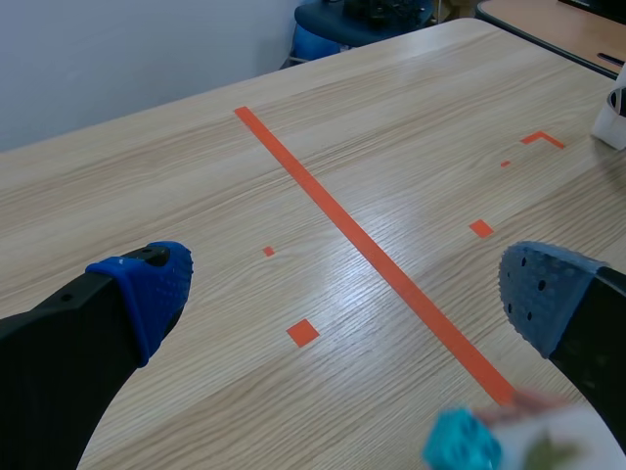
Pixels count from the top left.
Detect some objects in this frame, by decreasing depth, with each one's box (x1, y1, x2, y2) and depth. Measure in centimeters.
1. dark blue chair: [294, 0, 434, 47], 113.7 cm
2. white bottle: [492, 405, 626, 470], 27.0 cm

